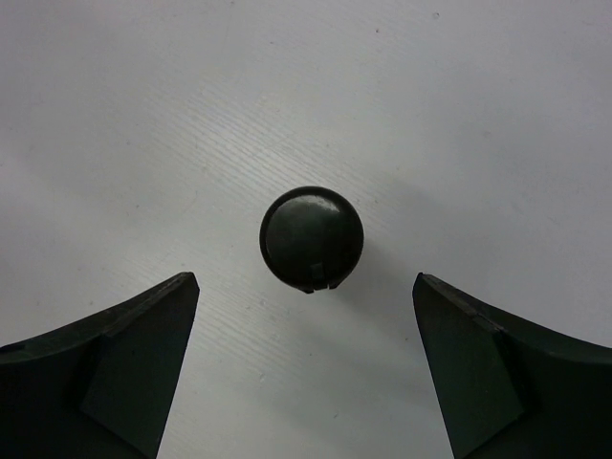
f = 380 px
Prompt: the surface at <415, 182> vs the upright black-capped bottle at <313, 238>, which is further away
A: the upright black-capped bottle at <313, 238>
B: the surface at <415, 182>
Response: B: the surface at <415, 182>

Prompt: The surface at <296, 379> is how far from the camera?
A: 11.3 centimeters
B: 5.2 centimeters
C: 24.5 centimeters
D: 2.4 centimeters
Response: C: 24.5 centimeters

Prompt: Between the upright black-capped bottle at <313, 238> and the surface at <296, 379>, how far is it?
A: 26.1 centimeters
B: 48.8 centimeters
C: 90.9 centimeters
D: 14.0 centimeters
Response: D: 14.0 centimeters

